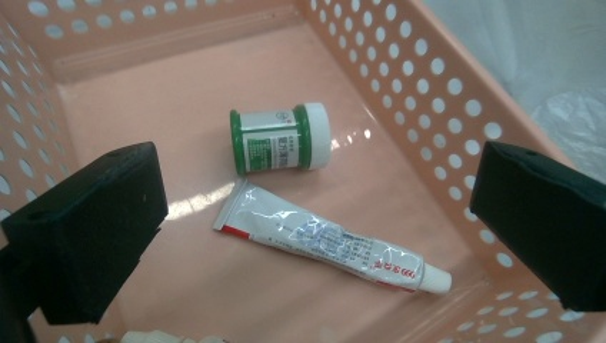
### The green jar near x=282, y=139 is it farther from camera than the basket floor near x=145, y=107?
No.

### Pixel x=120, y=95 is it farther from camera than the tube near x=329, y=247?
Yes.

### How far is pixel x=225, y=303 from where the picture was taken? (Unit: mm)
Somewhere near 164 mm.

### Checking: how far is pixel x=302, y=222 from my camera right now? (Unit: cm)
Looks like 17.8 cm.

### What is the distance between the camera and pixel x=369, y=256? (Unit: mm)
Looks like 171 mm.

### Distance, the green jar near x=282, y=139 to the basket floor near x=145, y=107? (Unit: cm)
Approximately 10.6 cm.

